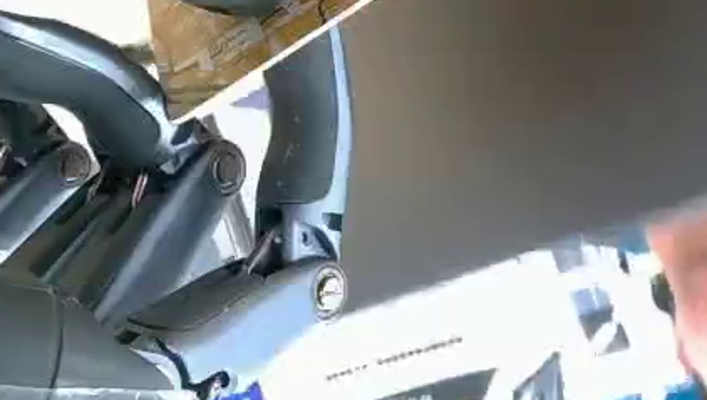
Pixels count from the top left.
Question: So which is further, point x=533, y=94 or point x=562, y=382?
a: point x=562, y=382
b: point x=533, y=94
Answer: a: point x=562, y=382

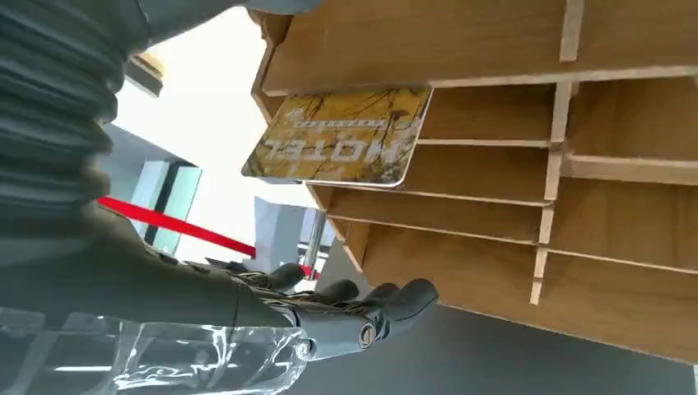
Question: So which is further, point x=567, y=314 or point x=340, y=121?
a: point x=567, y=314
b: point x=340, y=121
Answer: a: point x=567, y=314

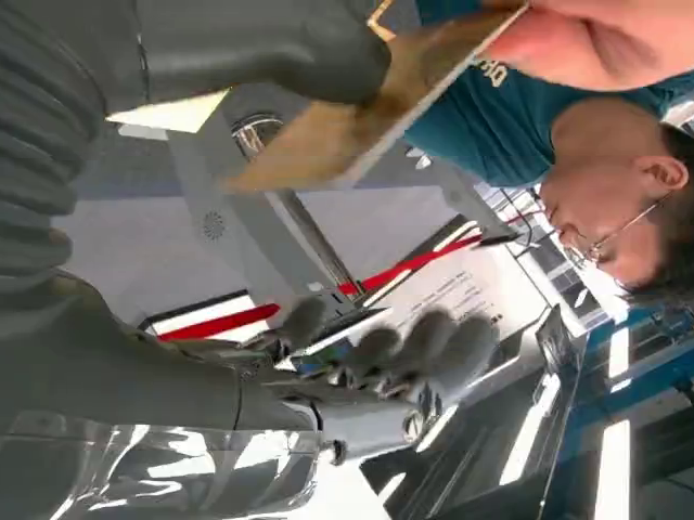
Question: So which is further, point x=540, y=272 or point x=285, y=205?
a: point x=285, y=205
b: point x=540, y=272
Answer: b: point x=540, y=272

